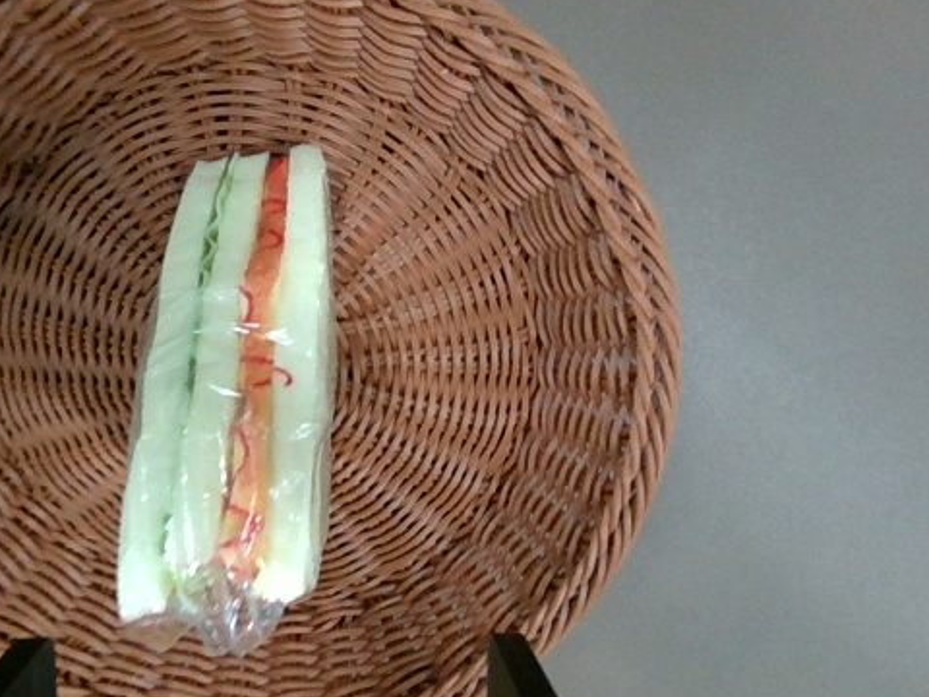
**Question:** Before I pick it up, is the sandwich wider than 2 cm?
**Answer:** Yes

**Question:** Roughly how long would you say the sandwich is? [centimeters] Tell me briefly.
**Answer:** From one end to the other, the sandwich is roughly 15.6 cm.

**Question:** How far away from the viewer does the basket sit? [centimeters] Tell me briefly.
**Answer:** In this image, the depth of the basket is roughly 28.3 cm.

**Question:** Looking at this photo, what's the depth of the sandwich? [centimeters] Tell me briefly.
**Answer:** Looking through the camera, the sandwich is about 20.5 cm away.

